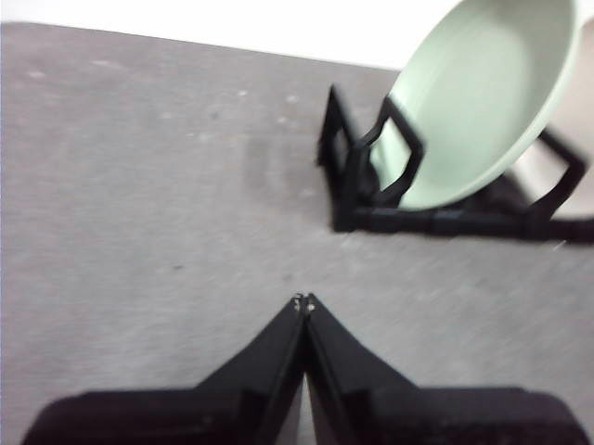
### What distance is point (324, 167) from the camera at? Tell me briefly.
Measured from the camera, point (324, 167) is 40.5 centimeters away.

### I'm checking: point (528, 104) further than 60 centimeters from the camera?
no

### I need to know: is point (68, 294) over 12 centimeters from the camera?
yes

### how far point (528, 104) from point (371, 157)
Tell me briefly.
Taking depth into account, point (528, 104) and point (371, 157) are 13.8 centimeters apart.

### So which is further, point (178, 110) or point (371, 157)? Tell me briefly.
Comparing how far point (178, 110) and point (371, 157) are from the camera, the farther is point (178, 110).

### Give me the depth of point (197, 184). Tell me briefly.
The distance from the camera to point (197, 184) is 35.8 centimeters.

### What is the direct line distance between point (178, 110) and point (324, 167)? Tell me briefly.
distance from point (178, 110) to point (324, 167) is roughly 18.2 centimeters

